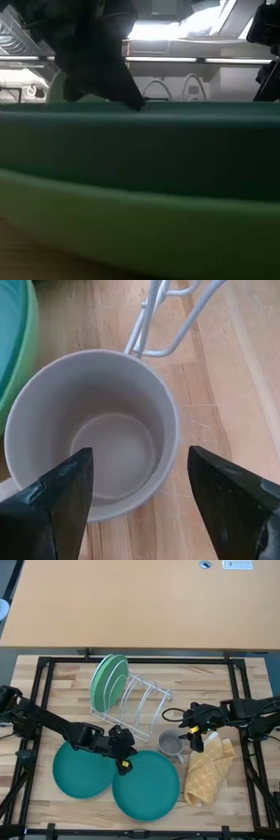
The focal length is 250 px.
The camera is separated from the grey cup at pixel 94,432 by 24.5 cm.
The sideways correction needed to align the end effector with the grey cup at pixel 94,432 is 3.2 cm to the left.
